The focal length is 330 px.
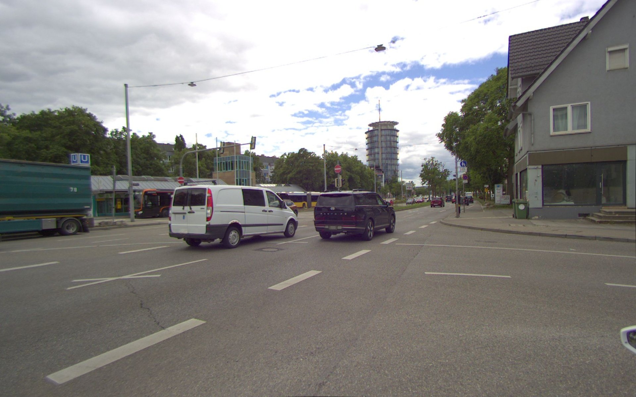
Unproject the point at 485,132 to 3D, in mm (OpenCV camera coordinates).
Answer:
(15954, -6404, 31546)

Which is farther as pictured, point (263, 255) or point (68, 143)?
point (68, 143)

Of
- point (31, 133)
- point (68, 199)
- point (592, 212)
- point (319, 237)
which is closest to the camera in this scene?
point (319, 237)

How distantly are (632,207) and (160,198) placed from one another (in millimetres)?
19900

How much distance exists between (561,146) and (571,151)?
477 millimetres

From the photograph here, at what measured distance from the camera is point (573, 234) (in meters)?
11.3

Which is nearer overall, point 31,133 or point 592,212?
point 592,212

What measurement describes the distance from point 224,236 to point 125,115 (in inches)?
891

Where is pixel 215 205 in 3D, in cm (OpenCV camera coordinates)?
(-301, 14, 937)

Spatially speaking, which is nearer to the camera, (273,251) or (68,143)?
(273,251)

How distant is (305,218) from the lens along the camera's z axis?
10384 mm

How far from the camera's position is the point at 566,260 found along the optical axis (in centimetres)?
723

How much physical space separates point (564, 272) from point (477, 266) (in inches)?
61.0

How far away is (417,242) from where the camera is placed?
391 inches

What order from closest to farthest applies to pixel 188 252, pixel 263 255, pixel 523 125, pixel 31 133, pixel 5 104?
pixel 263 255, pixel 188 252, pixel 523 125, pixel 31 133, pixel 5 104

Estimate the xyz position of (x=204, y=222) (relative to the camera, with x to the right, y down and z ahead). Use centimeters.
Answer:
(-321, 57, 899)

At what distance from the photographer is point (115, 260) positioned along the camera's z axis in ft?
24.8

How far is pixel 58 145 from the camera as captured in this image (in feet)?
153

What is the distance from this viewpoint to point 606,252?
27.0ft

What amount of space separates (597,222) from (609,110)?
602cm

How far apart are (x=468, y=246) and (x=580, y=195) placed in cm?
1253

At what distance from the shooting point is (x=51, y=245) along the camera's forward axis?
34.9 feet

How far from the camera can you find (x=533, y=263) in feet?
23.4
